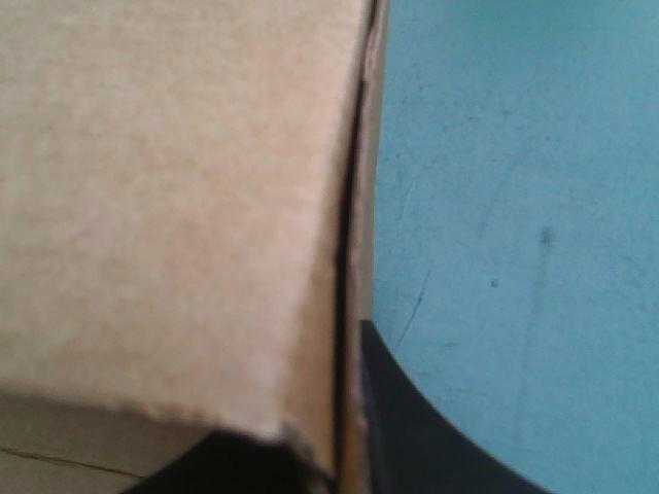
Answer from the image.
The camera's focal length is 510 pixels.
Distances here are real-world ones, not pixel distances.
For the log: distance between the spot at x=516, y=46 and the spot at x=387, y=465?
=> approximately 29.7 cm
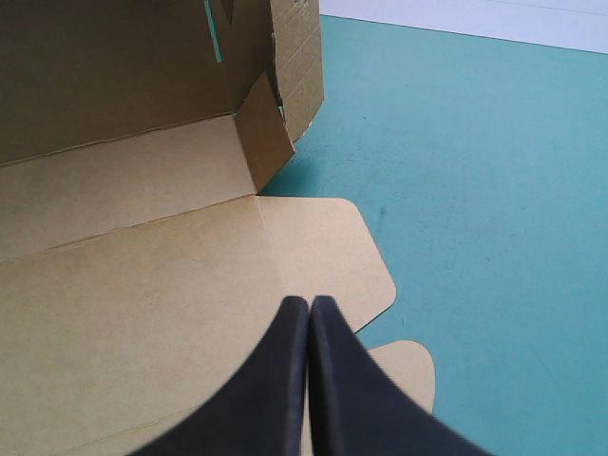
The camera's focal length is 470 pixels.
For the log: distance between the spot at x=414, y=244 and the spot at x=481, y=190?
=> approximately 11.0 cm
